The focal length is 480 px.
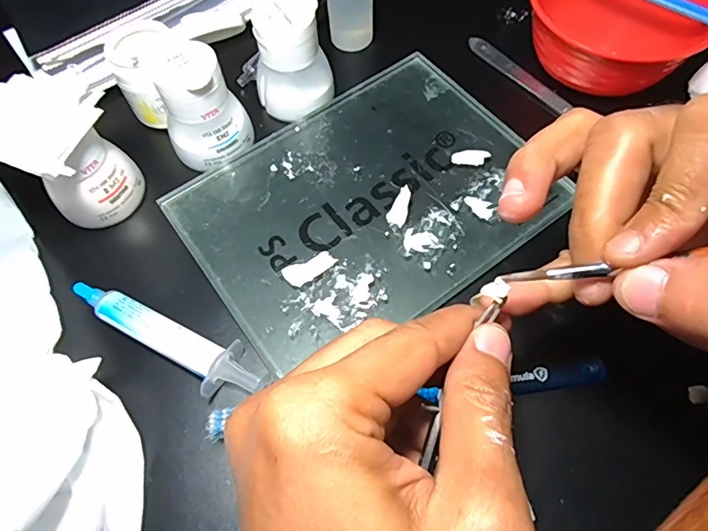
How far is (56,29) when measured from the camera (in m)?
0.320

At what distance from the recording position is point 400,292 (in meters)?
0.255

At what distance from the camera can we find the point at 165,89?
0.257 m

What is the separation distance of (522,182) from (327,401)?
90 millimetres

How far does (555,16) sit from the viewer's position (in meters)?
0.312

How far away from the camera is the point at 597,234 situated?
0.149 meters

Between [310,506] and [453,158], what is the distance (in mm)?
225

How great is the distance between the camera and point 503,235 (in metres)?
0.271

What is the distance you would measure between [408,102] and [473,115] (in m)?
0.043

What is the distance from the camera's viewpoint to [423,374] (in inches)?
5.54

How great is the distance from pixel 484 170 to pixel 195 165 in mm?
177

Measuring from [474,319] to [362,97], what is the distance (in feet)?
0.680

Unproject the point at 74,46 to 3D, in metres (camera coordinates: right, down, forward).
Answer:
(-0.178, -0.140, 0.308)

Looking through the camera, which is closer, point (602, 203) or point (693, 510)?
point (602, 203)

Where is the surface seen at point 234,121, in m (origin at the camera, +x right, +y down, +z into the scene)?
(-0.071, -0.085, 0.287)

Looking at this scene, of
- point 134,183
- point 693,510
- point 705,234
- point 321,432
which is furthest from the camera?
point 134,183

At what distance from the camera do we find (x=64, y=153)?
23.3 centimetres

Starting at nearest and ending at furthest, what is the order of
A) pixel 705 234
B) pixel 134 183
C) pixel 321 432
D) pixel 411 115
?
pixel 321 432 → pixel 705 234 → pixel 134 183 → pixel 411 115

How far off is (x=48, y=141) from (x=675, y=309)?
10.43 inches

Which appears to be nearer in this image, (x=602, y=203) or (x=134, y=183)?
(x=602, y=203)

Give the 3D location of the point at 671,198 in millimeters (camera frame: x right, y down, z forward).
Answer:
(88, -19, 134)

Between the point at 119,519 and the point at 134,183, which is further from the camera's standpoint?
the point at 134,183

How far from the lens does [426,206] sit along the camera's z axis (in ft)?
0.909
